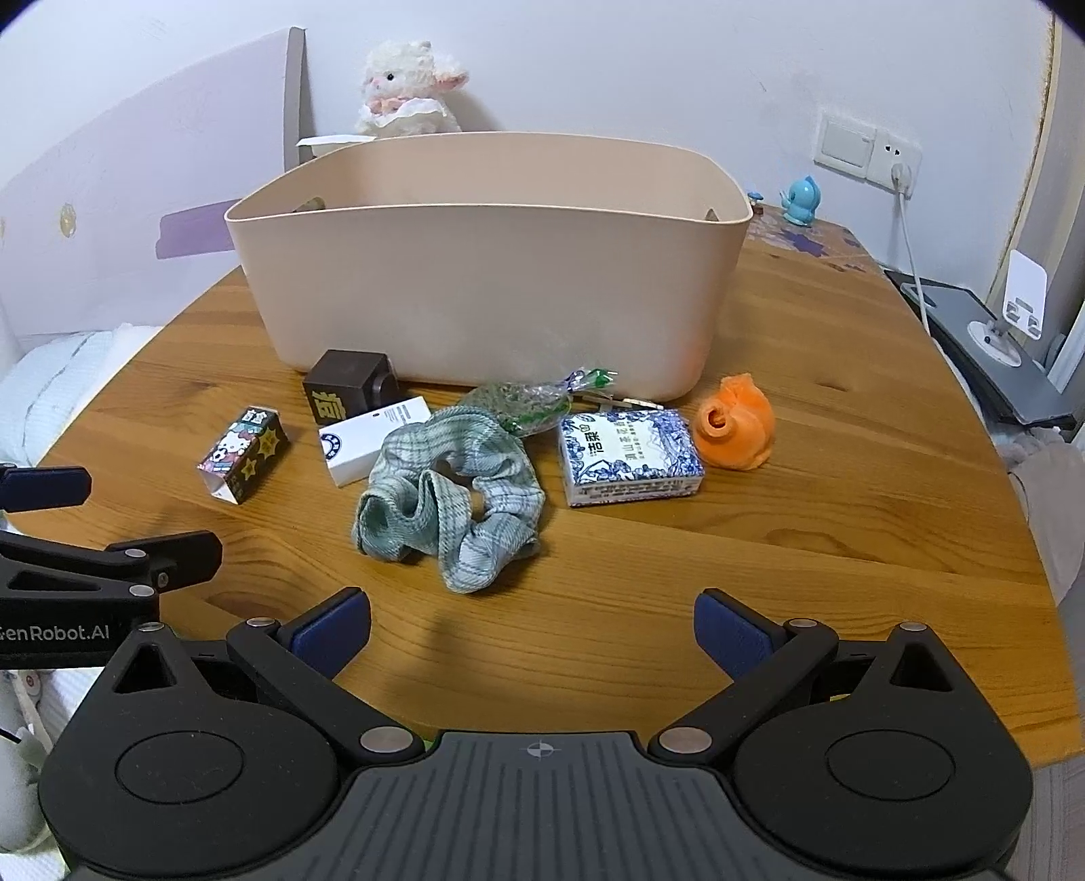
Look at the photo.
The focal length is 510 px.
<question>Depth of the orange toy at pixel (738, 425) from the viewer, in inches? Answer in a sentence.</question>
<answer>The z-distance from the camera to the orange toy at pixel (738, 425) is 10 in.</answer>
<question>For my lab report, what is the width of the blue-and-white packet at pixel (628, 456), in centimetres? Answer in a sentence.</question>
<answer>The breadth of the blue-and-white packet at pixel (628, 456) is about 6 cm.</answer>
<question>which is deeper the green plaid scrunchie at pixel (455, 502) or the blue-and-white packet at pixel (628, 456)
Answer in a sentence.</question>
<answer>Ranking the green plaid scrunchie at pixel (455, 502) and the blue-and-white packet at pixel (628, 456) by depth, the farther comes out as the blue-and-white packet.</answer>
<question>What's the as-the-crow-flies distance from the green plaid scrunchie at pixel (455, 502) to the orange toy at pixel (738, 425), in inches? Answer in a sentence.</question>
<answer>The green plaid scrunchie at pixel (455, 502) and the orange toy at pixel (738, 425) are 6 in apart.</answer>
